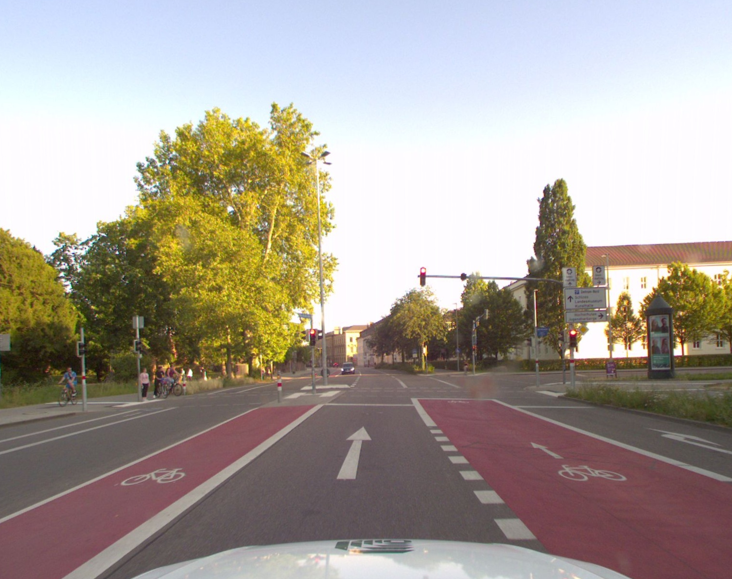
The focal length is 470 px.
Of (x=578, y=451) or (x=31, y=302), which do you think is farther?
(x=31, y=302)

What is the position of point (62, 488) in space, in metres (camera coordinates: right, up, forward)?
(-4.07, -2.63, 5.95)

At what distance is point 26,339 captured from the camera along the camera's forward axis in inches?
1581

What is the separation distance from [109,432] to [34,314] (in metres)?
34.9

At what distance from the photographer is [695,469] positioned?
244 inches

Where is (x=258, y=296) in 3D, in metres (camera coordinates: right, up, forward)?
(-9.32, -0.79, 40.82)

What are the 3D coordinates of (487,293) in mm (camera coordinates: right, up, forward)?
(15922, -709, 61489)

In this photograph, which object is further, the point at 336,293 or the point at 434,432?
the point at 336,293

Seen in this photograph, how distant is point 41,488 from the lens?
236 inches

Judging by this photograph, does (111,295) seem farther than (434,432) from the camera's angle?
Yes

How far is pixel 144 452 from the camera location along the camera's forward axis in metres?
8.48

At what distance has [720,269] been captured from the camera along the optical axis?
64.4m

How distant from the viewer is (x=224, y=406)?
18.3m

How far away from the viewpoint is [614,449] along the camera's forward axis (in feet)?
25.5

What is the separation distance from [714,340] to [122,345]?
68423 millimetres

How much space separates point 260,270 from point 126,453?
3723 cm

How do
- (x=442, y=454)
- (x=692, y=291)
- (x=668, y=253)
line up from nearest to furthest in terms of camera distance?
1. (x=442, y=454)
2. (x=692, y=291)
3. (x=668, y=253)

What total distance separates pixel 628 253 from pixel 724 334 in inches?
724

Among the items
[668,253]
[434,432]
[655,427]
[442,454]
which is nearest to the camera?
[442,454]

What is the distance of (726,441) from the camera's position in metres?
8.56

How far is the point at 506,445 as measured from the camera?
8.01 meters

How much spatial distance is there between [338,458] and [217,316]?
31.8 metres

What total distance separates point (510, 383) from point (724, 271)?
168ft
